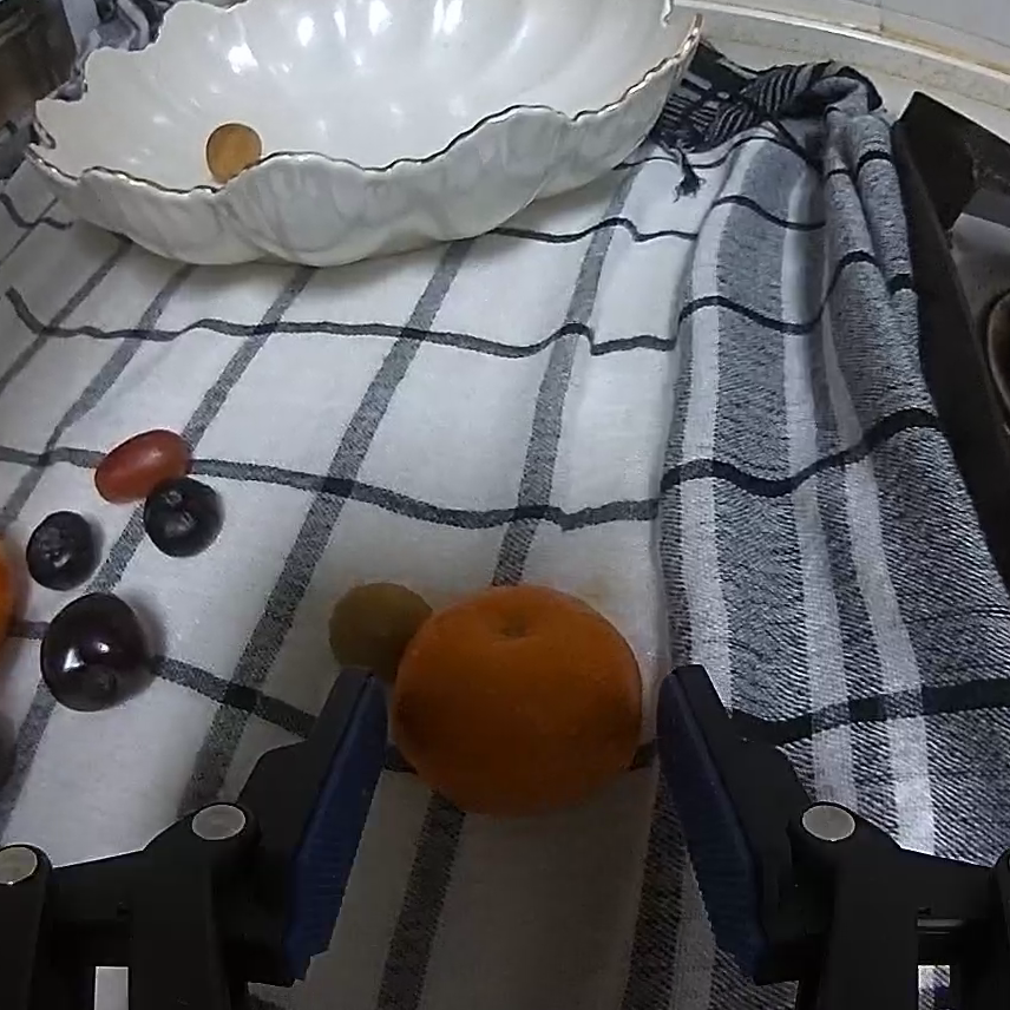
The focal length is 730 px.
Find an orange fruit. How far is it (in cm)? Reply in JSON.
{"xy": [513, 689], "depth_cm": 12.0}
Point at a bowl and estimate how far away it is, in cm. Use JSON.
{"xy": [415, 104], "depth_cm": 32.6}
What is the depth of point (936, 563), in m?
0.131
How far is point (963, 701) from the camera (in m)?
0.120
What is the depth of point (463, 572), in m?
0.174
